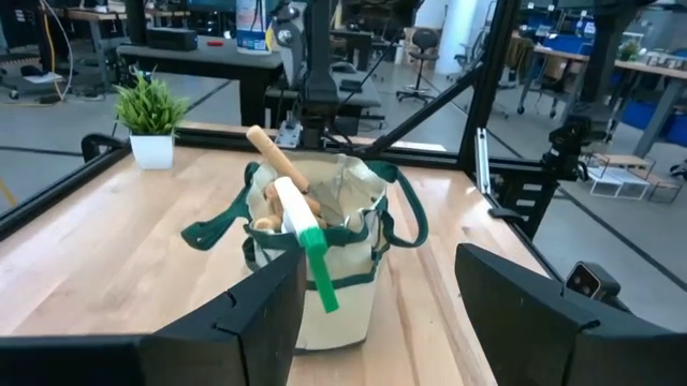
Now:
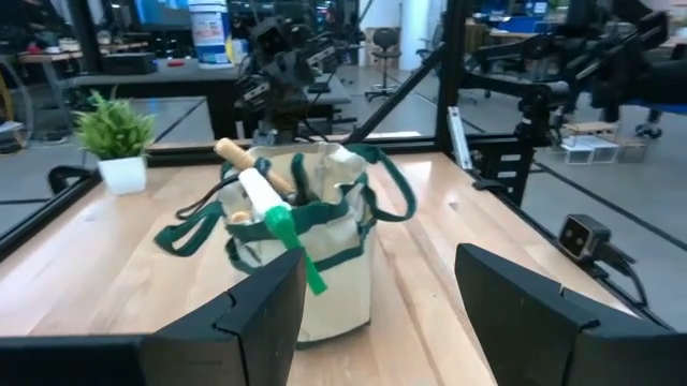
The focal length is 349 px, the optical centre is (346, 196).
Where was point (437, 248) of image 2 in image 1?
[442, 273]
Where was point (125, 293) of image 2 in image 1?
[139, 270]
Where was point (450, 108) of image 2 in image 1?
[478, 130]
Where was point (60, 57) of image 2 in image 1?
[107, 17]
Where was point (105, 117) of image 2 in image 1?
[143, 95]
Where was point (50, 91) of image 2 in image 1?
[93, 49]
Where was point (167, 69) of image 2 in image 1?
[207, 48]
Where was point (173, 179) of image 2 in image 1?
[197, 161]
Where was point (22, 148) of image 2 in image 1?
[60, 100]
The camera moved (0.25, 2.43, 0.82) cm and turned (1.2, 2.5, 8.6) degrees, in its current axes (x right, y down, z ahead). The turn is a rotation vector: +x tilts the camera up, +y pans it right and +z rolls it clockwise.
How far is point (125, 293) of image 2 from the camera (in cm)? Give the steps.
Match in image 1: (139, 270)
Lens distortion: small
Without the rotation = (139, 270) rotated by (-1.2, -2.5, -8.6) degrees = (131, 312)
Parallax in y = 312 - 293 = 19 px
Pixels from centre = 312 - 196 = 116 px
Depth = (focal length · move down - pixels from centre · move ahead) / parallax = (349 · 2.43 - 116 · 0.82) / 19 = (848.07 - 95.12) / 19 = 752.95 / 19 = 39.6 cm
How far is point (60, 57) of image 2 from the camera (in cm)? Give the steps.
Match in image 1: (107, 17)
Lens distortion: small
Without the rotation = (107, 17) rotated by (-1.2, -2.5, -8.6) degrees = (62, 60)
Parallax in y = 60 - 57 = 3 px, too small to triangulate
Estimated depth ≈ 355.2 cm
